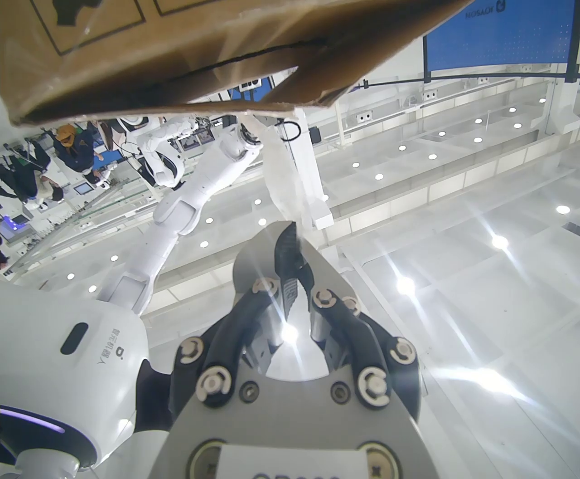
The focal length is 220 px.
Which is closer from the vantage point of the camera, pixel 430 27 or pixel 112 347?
pixel 430 27

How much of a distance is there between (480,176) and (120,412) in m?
7.11

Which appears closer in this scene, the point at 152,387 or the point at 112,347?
the point at 112,347

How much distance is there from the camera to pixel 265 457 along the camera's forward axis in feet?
0.15

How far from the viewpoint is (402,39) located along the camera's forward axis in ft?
0.37

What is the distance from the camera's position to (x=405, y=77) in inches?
98.78

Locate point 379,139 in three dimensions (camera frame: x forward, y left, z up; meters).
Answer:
(6.153, -2.418, 2.886)

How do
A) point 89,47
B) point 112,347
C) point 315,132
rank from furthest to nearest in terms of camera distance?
point 315,132 → point 112,347 → point 89,47

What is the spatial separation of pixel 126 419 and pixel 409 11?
718 mm

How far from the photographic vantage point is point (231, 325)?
77mm

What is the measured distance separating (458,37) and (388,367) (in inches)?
116.70

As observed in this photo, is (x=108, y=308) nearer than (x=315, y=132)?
Yes

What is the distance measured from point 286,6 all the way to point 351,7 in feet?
0.13

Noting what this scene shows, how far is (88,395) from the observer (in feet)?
1.10

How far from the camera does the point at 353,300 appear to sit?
9.0 cm

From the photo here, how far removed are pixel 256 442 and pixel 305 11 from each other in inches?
6.20

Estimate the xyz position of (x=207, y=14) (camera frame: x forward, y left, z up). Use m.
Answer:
(0.076, 0.034, 0.086)

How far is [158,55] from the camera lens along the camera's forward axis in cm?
8.1

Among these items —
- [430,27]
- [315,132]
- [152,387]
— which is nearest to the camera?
[430,27]

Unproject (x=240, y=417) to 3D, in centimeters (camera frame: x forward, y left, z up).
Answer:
(5.5, 1.5, -4.7)

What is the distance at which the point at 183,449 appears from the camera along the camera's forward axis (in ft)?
0.16

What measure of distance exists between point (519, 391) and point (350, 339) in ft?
14.27

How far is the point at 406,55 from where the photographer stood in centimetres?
235.4
